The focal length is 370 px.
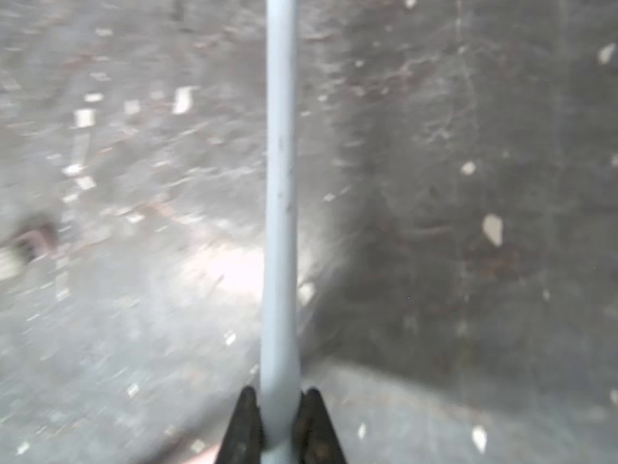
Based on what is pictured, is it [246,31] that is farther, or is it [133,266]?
[133,266]

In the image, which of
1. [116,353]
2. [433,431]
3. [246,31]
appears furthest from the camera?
[116,353]

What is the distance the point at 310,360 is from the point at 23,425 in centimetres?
16.0

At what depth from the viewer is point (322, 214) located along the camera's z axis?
9.8 centimetres

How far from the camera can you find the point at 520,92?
77 mm

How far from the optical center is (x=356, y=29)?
0.080 m

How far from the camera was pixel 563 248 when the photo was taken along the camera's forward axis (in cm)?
8.6

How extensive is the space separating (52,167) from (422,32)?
0.399 ft

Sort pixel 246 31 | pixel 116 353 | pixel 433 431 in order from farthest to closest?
pixel 116 353 > pixel 433 431 > pixel 246 31

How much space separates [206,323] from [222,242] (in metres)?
0.029

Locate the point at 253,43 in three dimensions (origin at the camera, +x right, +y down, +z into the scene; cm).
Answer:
(-1.4, -4.4, 8.7)

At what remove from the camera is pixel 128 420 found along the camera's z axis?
0.152 metres

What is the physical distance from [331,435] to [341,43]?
0.080 m

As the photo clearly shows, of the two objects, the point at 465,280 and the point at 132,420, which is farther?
the point at 132,420

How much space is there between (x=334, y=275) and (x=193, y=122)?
5.6 cm

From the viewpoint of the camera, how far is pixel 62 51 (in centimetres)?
10.3

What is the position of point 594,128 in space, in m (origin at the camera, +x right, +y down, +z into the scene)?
(0.058, -0.020, 0.076)

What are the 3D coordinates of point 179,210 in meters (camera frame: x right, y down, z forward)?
(-0.040, -0.007, 0.110)

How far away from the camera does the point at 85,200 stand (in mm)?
119

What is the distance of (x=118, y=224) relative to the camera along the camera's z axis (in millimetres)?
119

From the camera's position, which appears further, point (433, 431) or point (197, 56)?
point (433, 431)

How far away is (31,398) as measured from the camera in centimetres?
16.8
